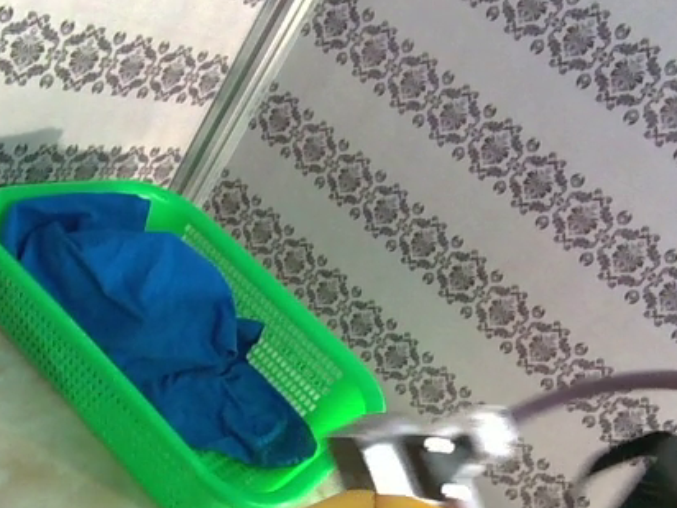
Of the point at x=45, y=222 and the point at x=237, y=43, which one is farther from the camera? The point at x=237, y=43
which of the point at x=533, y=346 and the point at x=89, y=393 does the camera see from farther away The point at x=533, y=346
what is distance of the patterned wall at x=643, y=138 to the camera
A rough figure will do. 62 centimeters
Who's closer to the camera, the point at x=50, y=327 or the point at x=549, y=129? The point at x=50, y=327
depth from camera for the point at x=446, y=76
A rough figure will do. 71 centimeters
